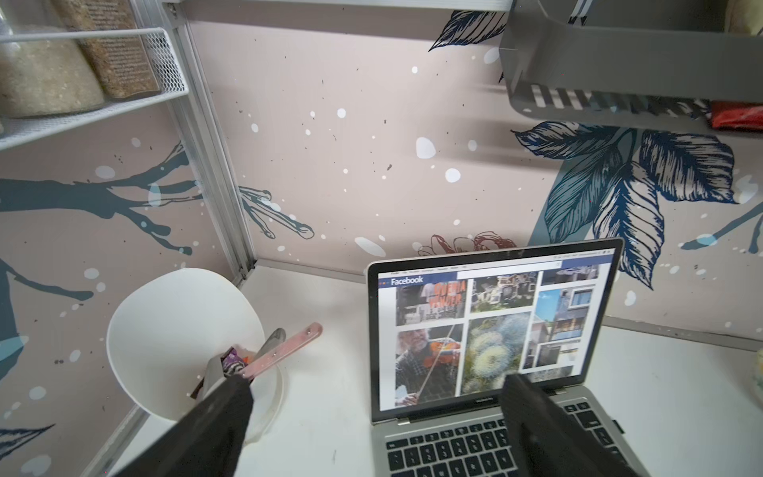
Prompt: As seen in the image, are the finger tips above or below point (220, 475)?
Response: Above.

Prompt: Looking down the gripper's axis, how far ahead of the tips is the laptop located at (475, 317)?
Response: 169 mm.

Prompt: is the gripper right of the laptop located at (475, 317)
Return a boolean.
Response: False

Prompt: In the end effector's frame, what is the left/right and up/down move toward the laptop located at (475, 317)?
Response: 112 mm to the right, then 129 mm down.

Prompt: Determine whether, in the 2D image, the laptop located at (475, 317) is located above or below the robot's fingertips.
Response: Above.

